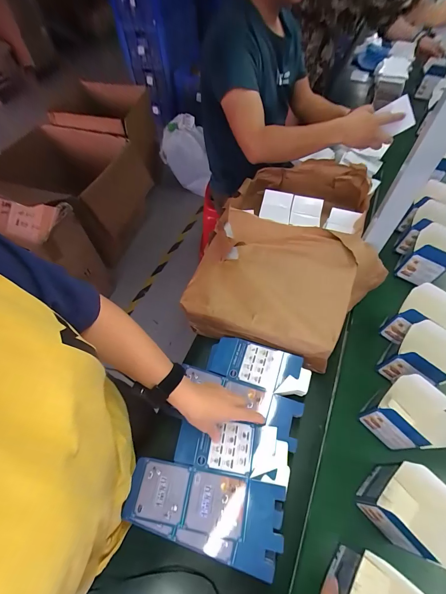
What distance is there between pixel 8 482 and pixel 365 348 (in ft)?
2.17

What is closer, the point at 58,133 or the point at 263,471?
the point at 263,471

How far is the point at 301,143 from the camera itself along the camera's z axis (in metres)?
0.77

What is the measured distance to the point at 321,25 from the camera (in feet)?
3.26

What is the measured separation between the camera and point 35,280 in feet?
0.99

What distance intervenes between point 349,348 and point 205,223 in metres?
0.86

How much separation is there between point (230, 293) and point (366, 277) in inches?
12.58

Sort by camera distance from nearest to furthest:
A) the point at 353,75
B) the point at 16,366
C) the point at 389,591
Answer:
the point at 16,366
the point at 389,591
the point at 353,75

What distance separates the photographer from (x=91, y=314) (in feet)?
1.20

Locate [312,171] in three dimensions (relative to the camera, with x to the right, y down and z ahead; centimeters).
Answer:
(25.2, -35.4, 79.1)

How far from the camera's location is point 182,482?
17.50 inches

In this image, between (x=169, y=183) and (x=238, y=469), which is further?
(x=169, y=183)

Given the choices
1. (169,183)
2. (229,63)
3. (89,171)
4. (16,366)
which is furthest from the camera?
(169,183)

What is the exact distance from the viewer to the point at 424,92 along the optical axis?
1.06 m

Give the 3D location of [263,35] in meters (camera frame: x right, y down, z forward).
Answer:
(0.108, -0.690, 0.743)

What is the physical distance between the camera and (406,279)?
0.70 metres

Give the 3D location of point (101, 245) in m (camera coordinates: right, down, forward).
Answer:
(-0.600, -0.255, 1.395)

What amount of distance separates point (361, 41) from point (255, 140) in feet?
3.75

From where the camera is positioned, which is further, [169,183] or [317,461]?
[169,183]

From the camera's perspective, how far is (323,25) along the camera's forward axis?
39.51 inches

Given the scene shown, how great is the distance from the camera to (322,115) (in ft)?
3.04

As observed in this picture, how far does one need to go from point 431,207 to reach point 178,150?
146.2 cm

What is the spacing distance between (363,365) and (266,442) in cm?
31.7
